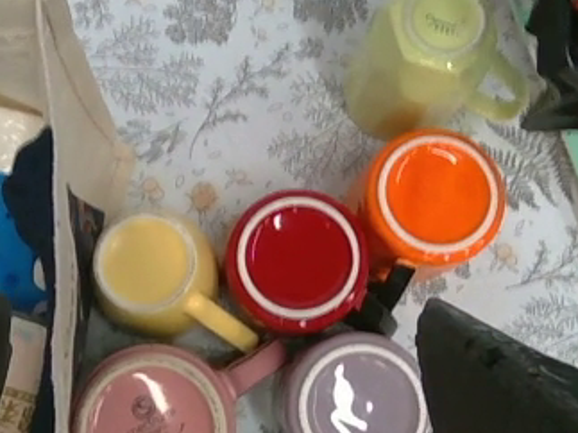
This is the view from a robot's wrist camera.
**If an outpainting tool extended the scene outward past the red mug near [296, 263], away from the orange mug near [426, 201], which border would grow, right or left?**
left

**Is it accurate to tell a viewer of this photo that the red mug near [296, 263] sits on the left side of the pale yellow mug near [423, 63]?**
yes

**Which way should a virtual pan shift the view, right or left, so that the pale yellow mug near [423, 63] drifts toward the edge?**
left

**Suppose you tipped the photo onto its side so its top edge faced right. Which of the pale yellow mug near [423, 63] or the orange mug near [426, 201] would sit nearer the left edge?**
the orange mug

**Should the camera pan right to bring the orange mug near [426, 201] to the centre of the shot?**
yes

